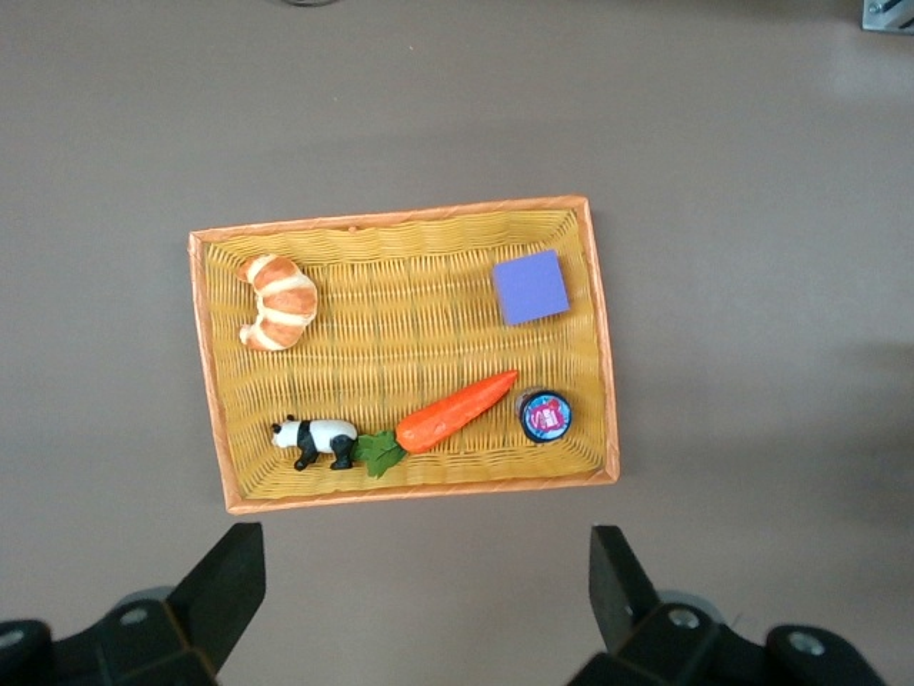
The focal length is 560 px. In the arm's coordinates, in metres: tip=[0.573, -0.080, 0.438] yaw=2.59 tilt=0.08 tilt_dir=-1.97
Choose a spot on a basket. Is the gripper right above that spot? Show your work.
Basket: at (407, 329)
Spot straight below the gripper: (457, 406)
Offset right in the picture: about -0.053 m
Offset up in the picture: about 0.081 m
Picture right, in the arm's axes = (cos(yaw), sin(yaw)) = (cos(2.59), sin(2.59)) = (-0.852, 0.524)
Picture up, in the arm's axes = (-sin(yaw), cos(yaw)) = (-0.524, -0.852)
Move = offset right * picture right + offset up * picture up = -0.053 * (-0.852, 0.524) + 0.081 * (-0.524, -0.852) = (0.003, -0.097) m
Target = tip + move = (0.573, -0.080) + (0.003, -0.097) = (0.576, -0.177) m
Distance to move = sqrt(0.003^2 + (-0.097)^2) = 0.097 m
Lined up (within 0.02 m)? 0.097 >= 0.02, so no
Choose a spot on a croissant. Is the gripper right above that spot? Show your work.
Croissant: at (287, 293)
Spot straight below the gripper: (457, 406)
Offset right in the picture: about -0.167 m
Offset up in the picture: about 0.118 m
Picture right, in the arm's axes = (cos(yaw), sin(yaw)) = (cos(2.59), sin(2.59)) = (-0.852, 0.524)
Picture up, in the arm's axes = (-sin(yaw), cos(yaw)) = (-0.524, -0.852)
Move = offset right * picture right + offset up * picture up = -0.167 * (-0.852, 0.524) + 0.118 * (-0.524, -0.852) = (0.080, -0.188) m
Target = tip + move = (0.573, -0.080) + (0.080, -0.188) = (0.653, -0.268) m
Distance to move = sqrt(0.080^2 + (-0.188)^2) = 0.204 m
Lined up (within 0.02 m)? 0.204 >= 0.02, so no
